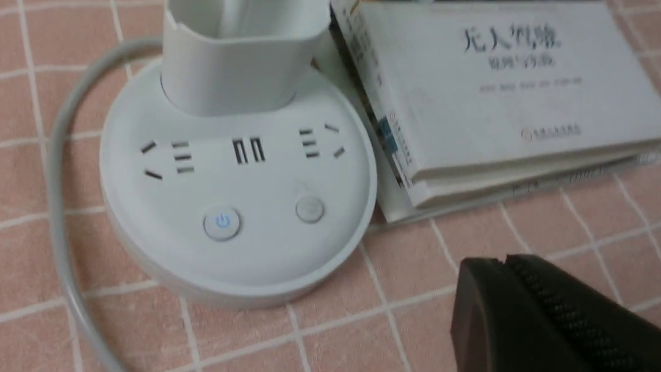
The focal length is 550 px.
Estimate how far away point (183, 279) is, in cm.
23.4
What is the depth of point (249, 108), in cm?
26.9
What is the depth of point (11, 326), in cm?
23.6
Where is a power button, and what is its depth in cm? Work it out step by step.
Position in the image: (222, 222)
Edges: (205, 231), (239, 216)
Size in pixels = √((239 − 205)² + (231 − 216)²) = 37 px
Real size ≈ 1.6 cm
Depth = focal length × real size / size in pixels = 550 × 1.6 / 37 = 23.8 cm
